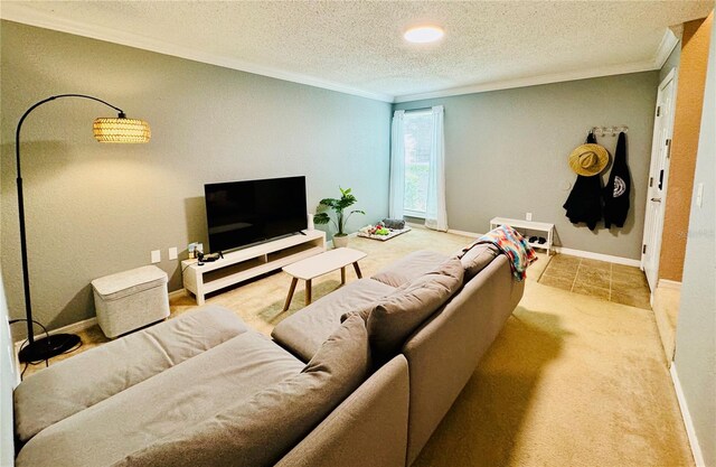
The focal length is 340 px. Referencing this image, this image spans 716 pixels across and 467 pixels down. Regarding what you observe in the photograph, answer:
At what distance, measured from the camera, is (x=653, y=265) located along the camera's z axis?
3293 millimetres

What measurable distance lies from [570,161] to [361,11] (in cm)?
346

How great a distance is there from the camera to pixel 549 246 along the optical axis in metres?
4.62

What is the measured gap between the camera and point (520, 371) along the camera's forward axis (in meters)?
2.21

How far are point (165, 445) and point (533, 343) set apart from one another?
98.9 inches

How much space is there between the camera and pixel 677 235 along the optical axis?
2.88 m

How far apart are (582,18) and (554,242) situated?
9.92 ft

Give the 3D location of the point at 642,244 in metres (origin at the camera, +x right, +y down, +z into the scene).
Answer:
(3.42, 0.13, 4.07)

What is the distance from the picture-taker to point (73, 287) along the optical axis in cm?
277

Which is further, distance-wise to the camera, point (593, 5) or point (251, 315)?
point (251, 315)

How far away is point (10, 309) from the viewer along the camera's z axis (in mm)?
2494

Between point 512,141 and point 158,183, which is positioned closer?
point 158,183

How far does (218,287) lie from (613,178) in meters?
4.71

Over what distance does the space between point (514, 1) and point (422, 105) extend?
3589 mm

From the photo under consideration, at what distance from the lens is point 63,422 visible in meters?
1.28

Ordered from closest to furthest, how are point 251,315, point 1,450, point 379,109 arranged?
1. point 1,450
2. point 251,315
3. point 379,109

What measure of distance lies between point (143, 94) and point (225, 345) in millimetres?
2464

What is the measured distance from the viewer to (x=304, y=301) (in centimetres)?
326

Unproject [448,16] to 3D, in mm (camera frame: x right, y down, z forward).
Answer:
(656, -1581, 2469)

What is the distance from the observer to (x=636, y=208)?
162 inches

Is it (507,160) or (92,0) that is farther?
(507,160)

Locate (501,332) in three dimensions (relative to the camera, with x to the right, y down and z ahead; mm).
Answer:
(1139, 780, 2684)

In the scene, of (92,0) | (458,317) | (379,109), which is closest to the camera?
(458,317)
